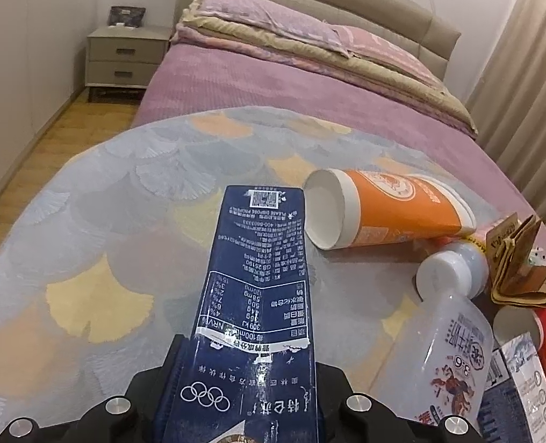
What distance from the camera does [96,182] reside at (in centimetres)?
20.4

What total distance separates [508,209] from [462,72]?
178.3 centimetres

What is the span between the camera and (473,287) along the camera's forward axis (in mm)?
197

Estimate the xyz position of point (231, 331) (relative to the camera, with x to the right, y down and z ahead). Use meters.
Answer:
(-0.011, 0.031, 0.090)

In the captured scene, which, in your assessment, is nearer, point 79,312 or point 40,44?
point 79,312

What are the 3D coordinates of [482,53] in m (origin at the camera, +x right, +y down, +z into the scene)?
(1.771, -1.450, 2.103)

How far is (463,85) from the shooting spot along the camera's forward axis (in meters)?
2.292

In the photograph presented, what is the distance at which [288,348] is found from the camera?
87mm

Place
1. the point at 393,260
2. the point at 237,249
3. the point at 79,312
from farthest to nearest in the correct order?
1. the point at 393,260
2. the point at 79,312
3. the point at 237,249

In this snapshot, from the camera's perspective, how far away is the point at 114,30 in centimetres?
164.5

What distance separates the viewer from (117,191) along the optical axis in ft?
0.668

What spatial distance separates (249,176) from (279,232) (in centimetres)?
13.6

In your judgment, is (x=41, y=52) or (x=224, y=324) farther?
(x=41, y=52)

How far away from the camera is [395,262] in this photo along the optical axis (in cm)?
24.0

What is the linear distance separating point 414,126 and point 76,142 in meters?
1.560

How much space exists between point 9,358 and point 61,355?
29 millimetres

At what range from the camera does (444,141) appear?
1333mm

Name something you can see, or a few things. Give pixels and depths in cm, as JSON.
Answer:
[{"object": "round table", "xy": [68, 248], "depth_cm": 16.3}, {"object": "dark blue milk carton", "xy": [253, 329], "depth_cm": 9.0}]
